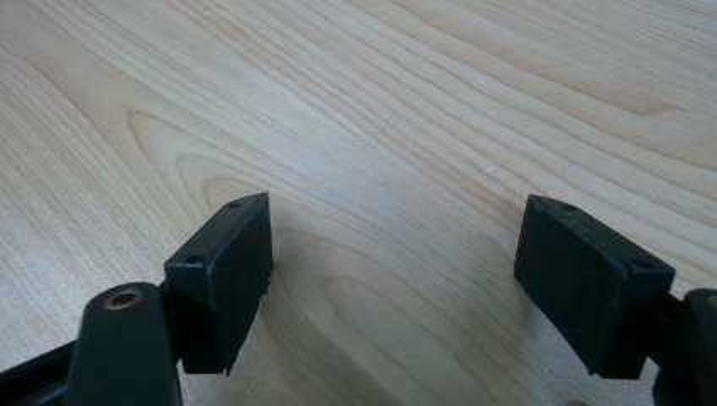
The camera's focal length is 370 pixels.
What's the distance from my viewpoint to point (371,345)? 3.9 in
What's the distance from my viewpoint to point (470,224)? 4.5 in
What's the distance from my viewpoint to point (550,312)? 3.1 in
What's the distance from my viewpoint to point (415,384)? 3.7 in
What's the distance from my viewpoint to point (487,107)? 5.3 in
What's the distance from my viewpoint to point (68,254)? 4.4 in
